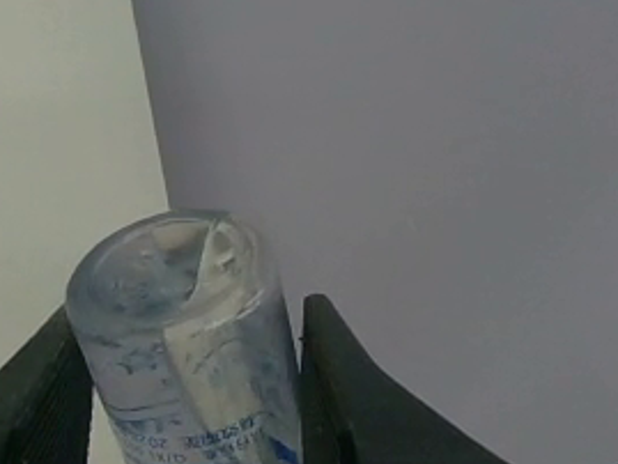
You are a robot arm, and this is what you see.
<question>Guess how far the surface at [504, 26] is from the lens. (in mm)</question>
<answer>About 634 millimeters.</answer>
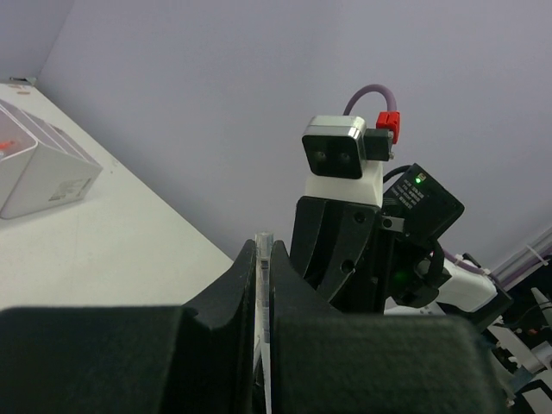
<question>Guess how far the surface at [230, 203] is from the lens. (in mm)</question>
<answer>About 757 millimeters.</answer>
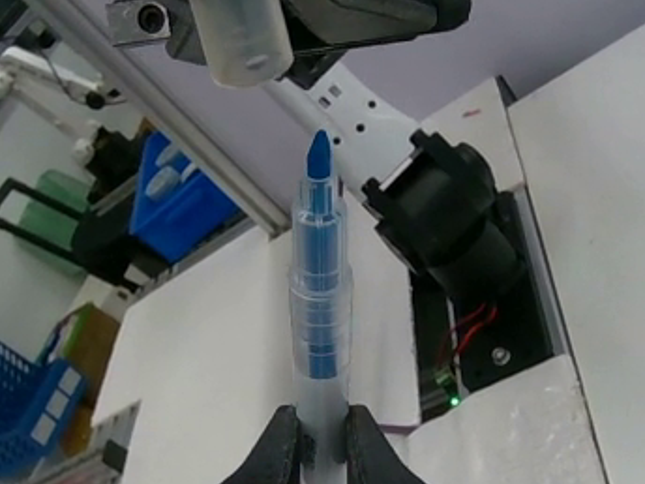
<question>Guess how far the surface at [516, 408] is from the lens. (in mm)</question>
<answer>About 503 millimeters.</answer>
